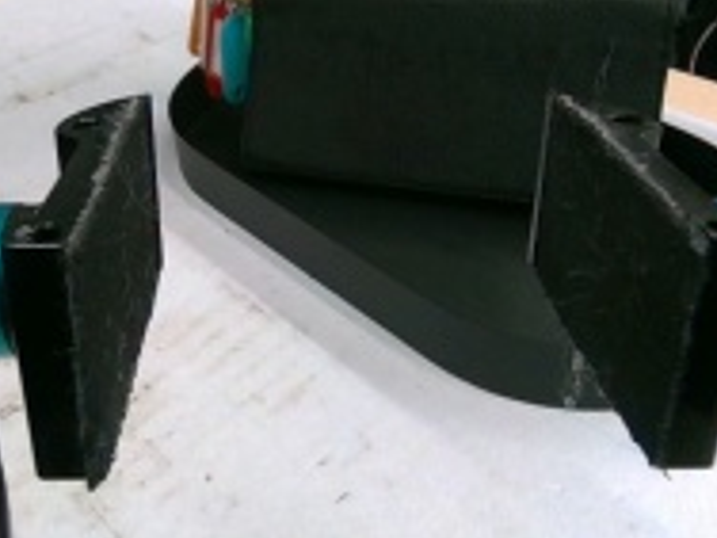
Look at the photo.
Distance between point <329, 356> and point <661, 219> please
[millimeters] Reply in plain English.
The 3D distance between point <329, 356> and point <661, 219> comes to 234 mm.

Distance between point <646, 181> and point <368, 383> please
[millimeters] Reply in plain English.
The 3D distance between point <646, 181> and point <368, 383> comes to 220 mm.

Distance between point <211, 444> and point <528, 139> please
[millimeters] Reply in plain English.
The 3D distance between point <211, 444> and point <528, 139> comes to 185 mm.

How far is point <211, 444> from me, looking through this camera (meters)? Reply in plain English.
The distance between the lens and point <211, 444> is 0.284 m.

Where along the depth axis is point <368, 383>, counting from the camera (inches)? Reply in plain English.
Seen from the camera, point <368, 383> lies at a depth of 11.9 in.

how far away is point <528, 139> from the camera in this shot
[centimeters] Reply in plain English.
In camera coordinates, point <528, 139> has a depth of 36.1 cm.

